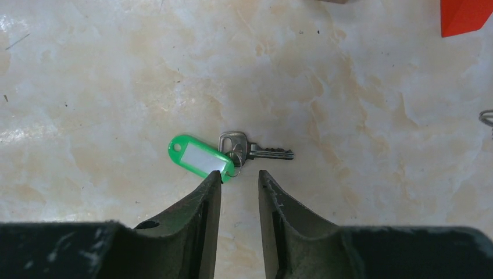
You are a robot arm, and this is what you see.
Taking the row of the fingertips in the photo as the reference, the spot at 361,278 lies below it.
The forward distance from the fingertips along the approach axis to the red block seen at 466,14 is 3.0 in.
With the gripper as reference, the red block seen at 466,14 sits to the right.
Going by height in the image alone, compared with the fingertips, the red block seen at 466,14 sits higher.
